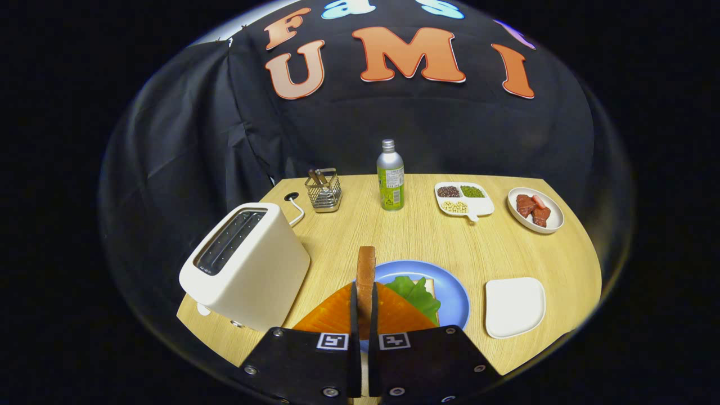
checking depth order, the wooden table at pixel [416, 236] or the blue plate at pixel [453, 292] nearer the camera?
A. the blue plate B. the wooden table
A

Which object has the greater depth, the white toaster at pixel [247, 264] or the green bottle at pixel [390, 177]?
A. the green bottle B. the white toaster
A

How far does the camera sit from the point at [438, 318]?
A. 142 cm B. 22 cm C. 41 cm D. 76 cm
B

which of the point at [360, 140] and the point at [462, 243] does the camera see from farther away
A. the point at [462, 243] B. the point at [360, 140]
B

